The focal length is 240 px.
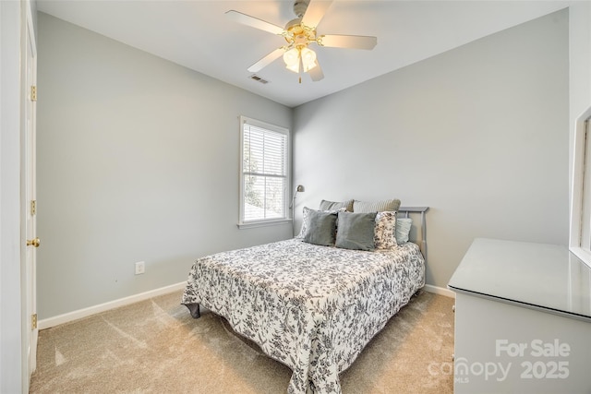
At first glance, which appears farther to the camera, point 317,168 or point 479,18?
point 317,168

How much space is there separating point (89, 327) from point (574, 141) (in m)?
3.91

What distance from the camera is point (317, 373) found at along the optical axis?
1.27m

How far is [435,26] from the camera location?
7.17 feet

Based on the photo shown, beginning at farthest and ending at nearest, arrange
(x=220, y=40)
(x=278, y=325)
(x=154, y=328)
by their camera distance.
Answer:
(x=220, y=40) > (x=154, y=328) > (x=278, y=325)

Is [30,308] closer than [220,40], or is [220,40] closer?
[30,308]

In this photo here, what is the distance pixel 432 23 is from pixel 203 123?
8.71 ft

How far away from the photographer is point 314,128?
3.90 m

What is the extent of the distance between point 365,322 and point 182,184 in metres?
2.45

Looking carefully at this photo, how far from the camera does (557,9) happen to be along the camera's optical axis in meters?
2.03

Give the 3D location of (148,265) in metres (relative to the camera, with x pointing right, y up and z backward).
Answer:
(-1.62, -0.75, -2.61)

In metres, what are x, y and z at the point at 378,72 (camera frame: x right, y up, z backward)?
(1.05, 1.58, -3.02)

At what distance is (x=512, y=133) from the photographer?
7.38ft

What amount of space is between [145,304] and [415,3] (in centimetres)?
372

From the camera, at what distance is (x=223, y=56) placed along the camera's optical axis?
2.67 m

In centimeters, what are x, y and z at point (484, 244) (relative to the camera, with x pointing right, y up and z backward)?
(142, -36, -179)

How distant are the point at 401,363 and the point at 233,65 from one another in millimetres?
3314

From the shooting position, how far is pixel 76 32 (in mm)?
2168

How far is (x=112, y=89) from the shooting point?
93.1 inches

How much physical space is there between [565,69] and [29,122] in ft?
13.5

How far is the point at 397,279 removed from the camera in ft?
6.84

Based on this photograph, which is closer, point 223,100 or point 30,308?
point 30,308

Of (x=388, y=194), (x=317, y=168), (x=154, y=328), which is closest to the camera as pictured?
(x=154, y=328)
